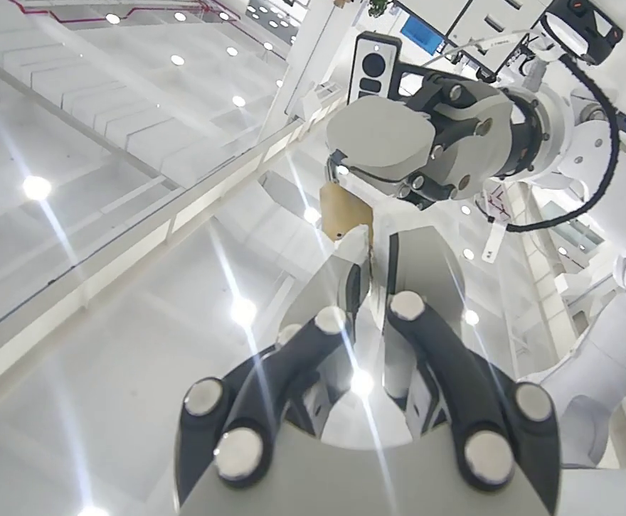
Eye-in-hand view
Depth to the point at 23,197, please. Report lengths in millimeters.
3003 millimeters
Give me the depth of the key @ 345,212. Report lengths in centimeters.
16.6 centimeters
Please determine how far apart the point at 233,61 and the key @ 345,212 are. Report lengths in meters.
6.172 meters
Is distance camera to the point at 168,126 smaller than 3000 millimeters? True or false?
False
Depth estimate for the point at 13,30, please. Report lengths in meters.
3.509 meters
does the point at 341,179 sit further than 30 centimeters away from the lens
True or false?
False
